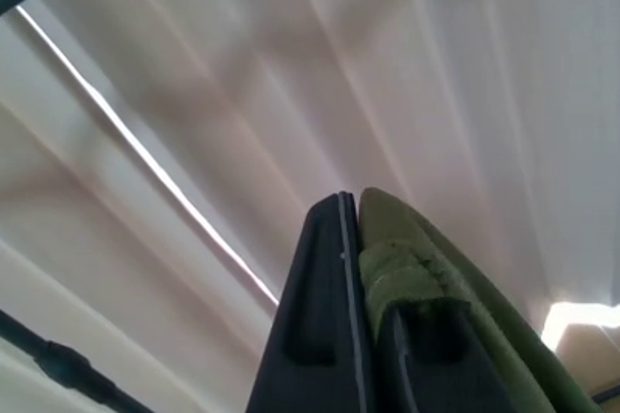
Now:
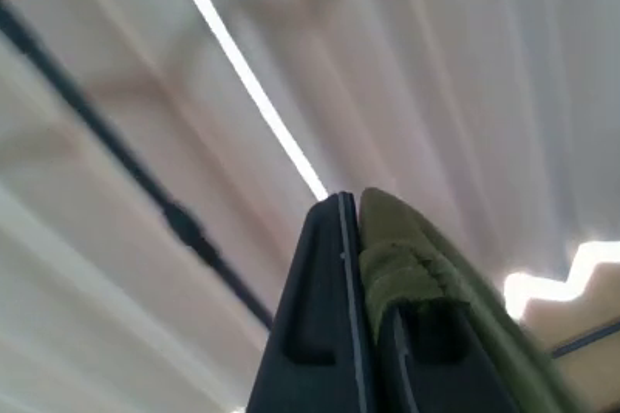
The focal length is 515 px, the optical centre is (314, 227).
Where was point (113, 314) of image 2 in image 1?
[47, 394]
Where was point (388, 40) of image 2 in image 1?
[318, 128]
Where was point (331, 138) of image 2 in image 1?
[266, 222]
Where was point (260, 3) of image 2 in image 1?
[170, 94]
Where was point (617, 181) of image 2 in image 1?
[587, 249]
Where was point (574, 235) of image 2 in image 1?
[543, 297]
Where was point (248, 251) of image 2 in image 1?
[186, 331]
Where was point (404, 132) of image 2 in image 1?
hidden
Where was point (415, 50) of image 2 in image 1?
[352, 133]
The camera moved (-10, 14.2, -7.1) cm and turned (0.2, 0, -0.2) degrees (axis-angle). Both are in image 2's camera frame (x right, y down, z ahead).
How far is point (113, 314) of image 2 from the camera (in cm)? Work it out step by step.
Match in image 1: (47, 394)
Lens distortion: small
Without the rotation = (47, 394) rotated by (-0.2, 0, 0.2) degrees = (46, 395)
Disparity in y = 395 - 314 = 81 px
Pixels from centre = 395 - 227 = 168 px
Depth = (focal length * move down - pixels from centre * move ahead) / disparity = (515 * 14.2 - 168 * (-7.1)) / 81 = (7313 - (-1192.8)) / 81 = 8505.8 / 81 = 105.0 cm
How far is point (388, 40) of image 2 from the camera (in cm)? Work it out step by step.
Match in image 1: (318, 128)
Lens distortion: small
Without the rotation = (318, 128) rotated by (-0.2, 0, 0.2) degrees = (318, 130)
Disparity in y = 130 - 40 = 90 px
Pixels from centre = 130 - 227 = -97 px
Depth = (focal length * move down - pixels from centre * move ahead) / disparity = (515 * 14.2 - (-97) * (-7.1)) / 90 = (7313 - 688.7) / 90 = 6624.3 / 90 = 73.6 cm
